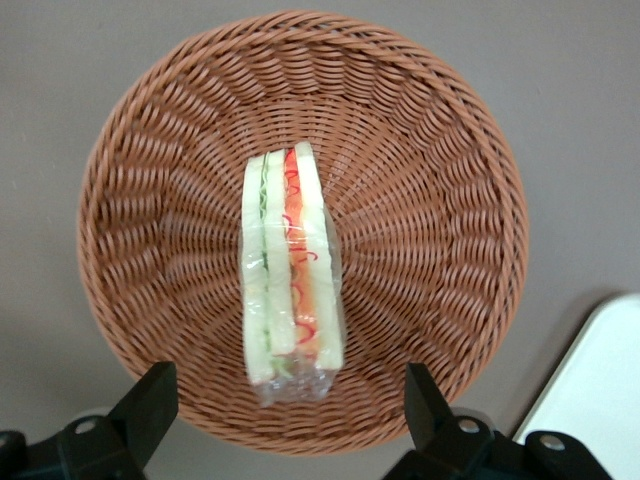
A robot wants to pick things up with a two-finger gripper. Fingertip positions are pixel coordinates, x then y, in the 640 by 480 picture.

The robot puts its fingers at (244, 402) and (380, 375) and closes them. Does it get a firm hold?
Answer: No

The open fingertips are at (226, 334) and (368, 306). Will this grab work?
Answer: Yes

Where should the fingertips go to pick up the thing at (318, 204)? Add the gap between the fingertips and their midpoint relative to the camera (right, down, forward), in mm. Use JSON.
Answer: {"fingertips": [[222, 279], [353, 249]], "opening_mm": 74, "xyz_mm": [-20, 11, 213]}

